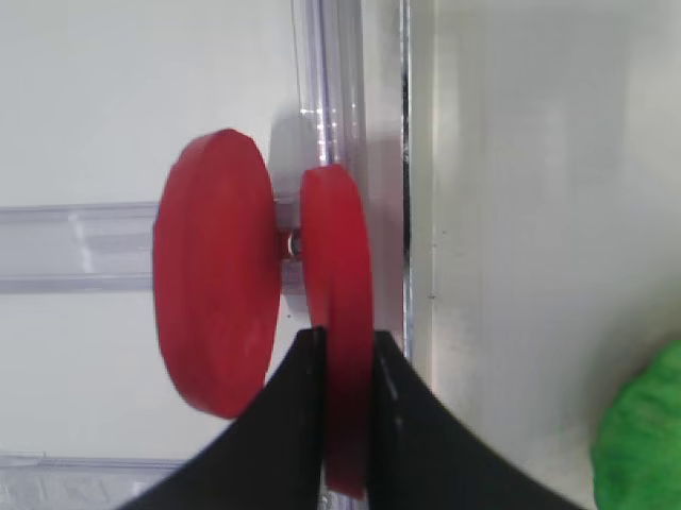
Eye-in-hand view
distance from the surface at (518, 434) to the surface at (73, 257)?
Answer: 7 in.
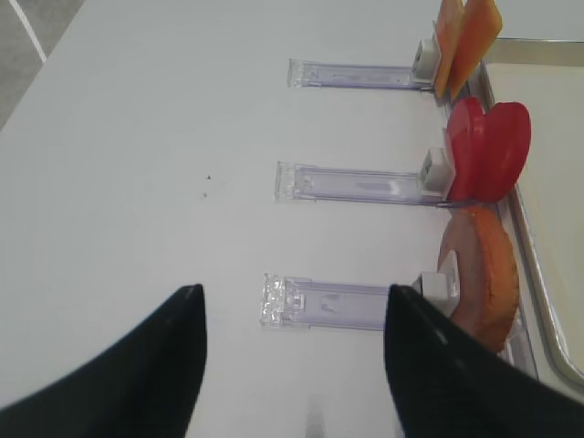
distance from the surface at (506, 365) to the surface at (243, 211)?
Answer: 12 in.
